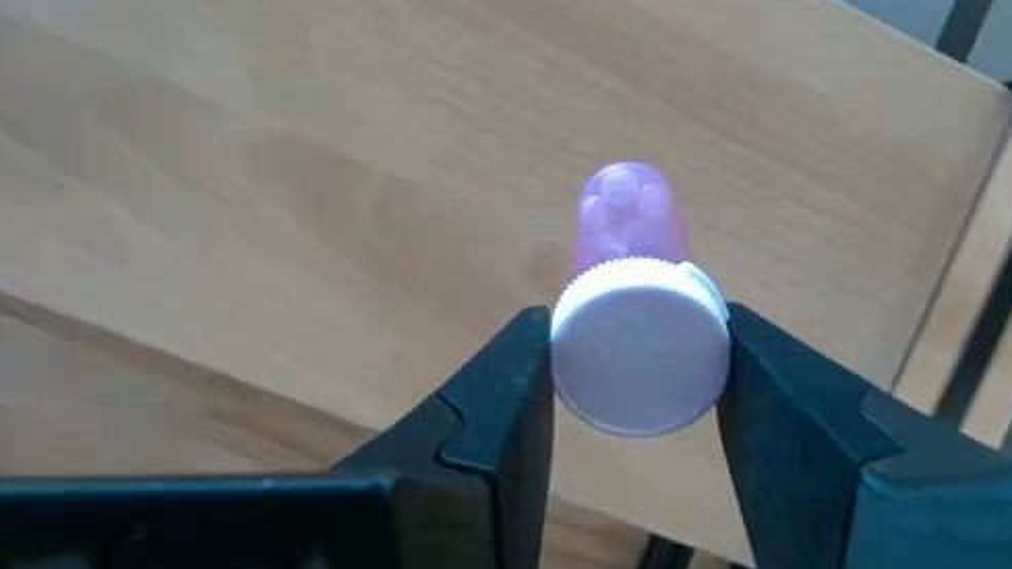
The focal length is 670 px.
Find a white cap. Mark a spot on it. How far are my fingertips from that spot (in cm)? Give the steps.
Where the fingertips would meet: at (640, 333), depth ≈ 10.9 cm
White cap: at (640, 338), depth ≈ 9.0 cm
Forward = object depth − fingertip depth = 9.0 − 10.9 = -1.9 cm
Right of the fingertips ≈ -0.2 cm
Down from the fingertips ≈ -0.3 cm
Straight-line distance = √(forward² + right² + down²) = √((-1.9)² + (-0.2)² + (-0.3)²) = 1.9 cm
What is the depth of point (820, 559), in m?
0.07
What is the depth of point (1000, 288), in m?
0.21
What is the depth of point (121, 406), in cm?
35.4
